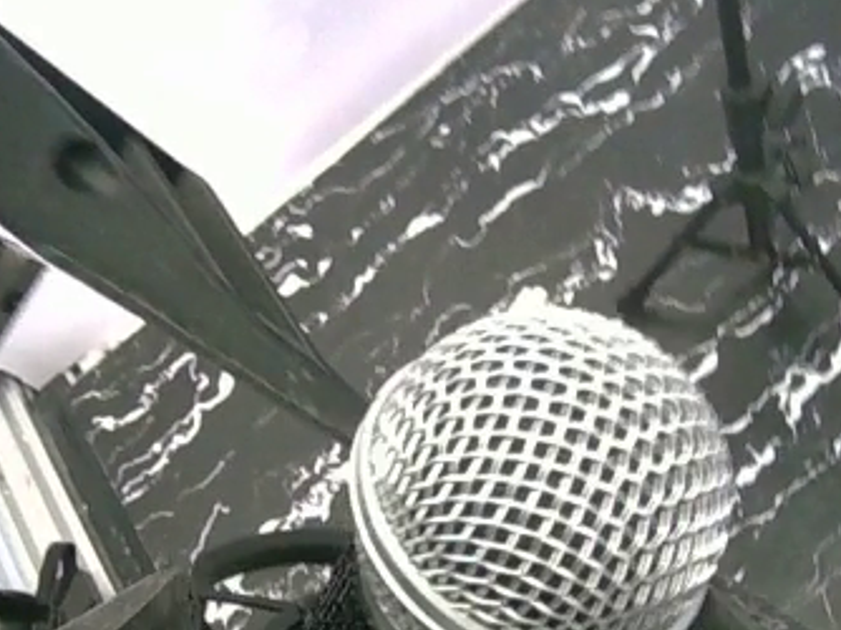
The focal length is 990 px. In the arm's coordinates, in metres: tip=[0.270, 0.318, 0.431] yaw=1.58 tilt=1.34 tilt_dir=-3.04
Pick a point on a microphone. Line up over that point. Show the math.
Microphone: at (542, 492)
Spot straight below the gripper: (437, 594)
Gap right in the picture ≈ 0.022 m
Gap up in the picture ≈ 0.006 m
Picture right, in the arm's axes = (cos(yaw), sin(yaw)) = (cos(1.58), sin(1.58)) = (-0.009, 1.000)
Picture up, in the arm's axes = (-sin(yaw), cos(yaw)) = (-1.000, -0.009)
Move = gap right × picture right + gap up × picture up = 0.022 × (-0.009, 1.000) + 0.006 × (-1.000, -0.009) = (-0.006, 0.022) m
Goal = tip + move = (0.270, 0.318) + (-0.006, 0.022) = (0.264, 0.340) m
Length of the move = √((-0.006)² + 0.022²) = 0.023 m
Lined up to begin with (within 0.02 m)? 0.023 ≥ 0.02, so no
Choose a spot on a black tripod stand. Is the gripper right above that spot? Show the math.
Black tripod stand: at (761, 114)
Spot straight below the gripper: (437, 594)
Gap right in the picture ≈ 0.068 m
Gap up in the picture ≈ 0.313 m
Picture right, in the arm's axes = (cos(yaw), sin(yaw)) = (cos(1.58), sin(1.58)) = (-0.009, 1.000)
Picture up, in the arm's axes = (-sin(yaw), cos(yaw)) = (-1.000, -0.009)
Move = gap right × picture right + gap up × picture up = 0.068 × (-0.009, 1.000) + 0.313 × (-1.000, -0.009) = (-0.314, 0.065) m
Goal = tip + move = (0.270, 0.318) + (-0.314, 0.065) = (-0.044, 0.383) m
Length of the move = √((-0.314)² + 0.065²) = 0.321 m
Lined up (within 0.02 m)? 0.321 ≥ 0.02, so no
